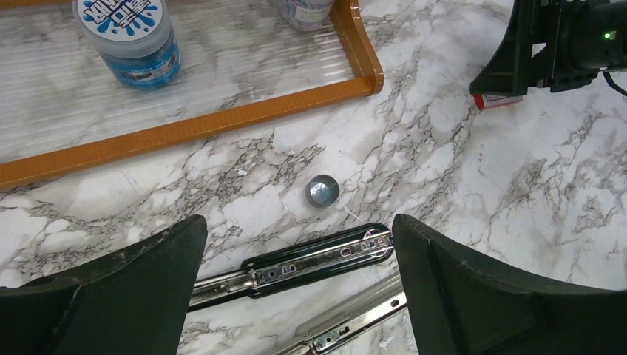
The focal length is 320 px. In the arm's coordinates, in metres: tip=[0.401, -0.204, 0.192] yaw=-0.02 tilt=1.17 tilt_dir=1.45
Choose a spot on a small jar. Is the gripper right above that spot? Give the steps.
Small jar: at (312, 18)
Going straight down, the gripper lands at: (265, 250)
Error right in the picture ≈ 0.032 m
Error up in the picture ≈ 0.236 m
Picture right, in the arm's axes = (cos(yaw), sin(yaw)) = (cos(-0.02), sin(-0.02)) = (1.000, -0.020)
Picture up, in the arm's axes = (-sin(yaw), cos(yaw)) = (0.020, 1.000)
Move = error right * picture right + error up * picture up = 0.032 * (1.000, -0.020) + 0.236 * (0.020, 1.000) = (0.037, 0.235) m
New position = tip + move = (0.401, -0.204) + (0.037, 0.235) = (0.438, 0.031) m
Distance to move = sqrt(0.037^2 + 0.235^2) = 0.238 m
Lined up (within 0.02 m)? 0.238 >= 0.02, so no
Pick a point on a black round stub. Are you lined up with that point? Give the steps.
Black round stub: at (323, 188)
Going straight down, the gripper lands at: (265, 250)
Error right in the picture ≈ 0.054 m
Error up in the picture ≈ 0.061 m
Picture right, in the arm's axes = (cos(yaw), sin(yaw)) = (cos(-0.02), sin(-0.02)) = (1.000, -0.020)
Picture up, in the arm's axes = (-sin(yaw), cos(yaw)) = (0.020, 1.000)
Move = error right * picture right + error up * picture up = 0.054 * (1.000, -0.020) + 0.061 * (0.020, 1.000) = (0.055, 0.060) m
New position = tip + move = (0.401, -0.204) + (0.055, 0.060) = (0.456, -0.144) m
Distance to move = sqrt(0.055^2 + 0.060^2) = 0.081 m
Lined up (within 0.02 m)? 0.081 >= 0.02, so no
